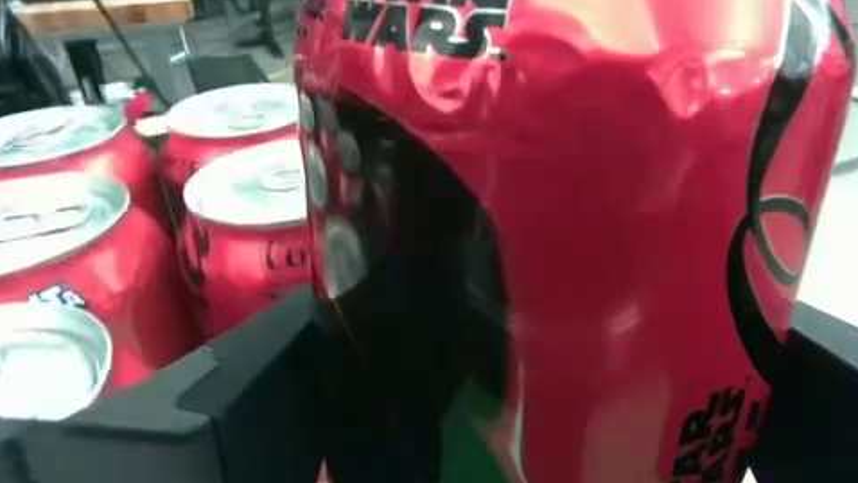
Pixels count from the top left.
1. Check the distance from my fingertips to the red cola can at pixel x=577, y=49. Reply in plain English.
From the fingertips, the distance to the red cola can at pixel x=577, y=49 comes to 2.5 in.
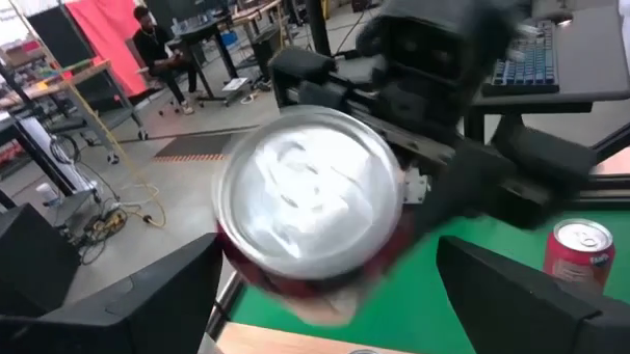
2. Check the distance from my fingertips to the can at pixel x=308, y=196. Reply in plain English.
From the fingertips, the distance to the can at pixel x=308, y=196 comes to 0.8 in.
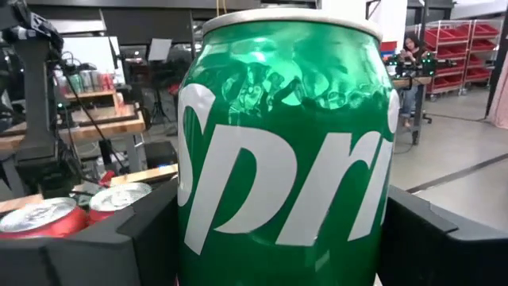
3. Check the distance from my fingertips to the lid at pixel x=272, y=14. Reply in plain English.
From the fingertips, the distance to the lid at pixel x=272, y=14 comes to 2.7 in.
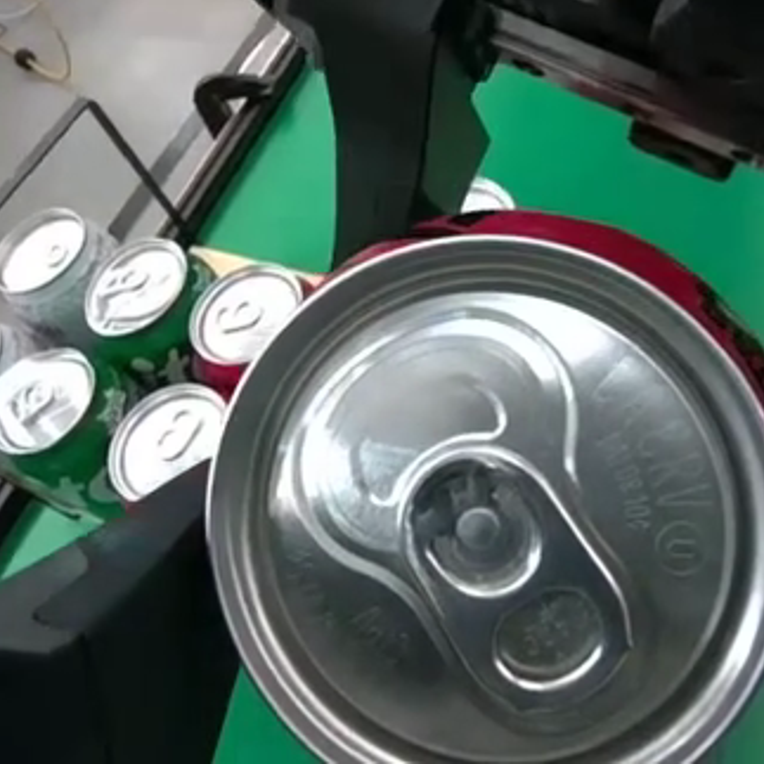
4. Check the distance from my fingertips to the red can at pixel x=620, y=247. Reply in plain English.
From the fingertips, the distance to the red can at pixel x=620, y=247 comes to 1.8 in.
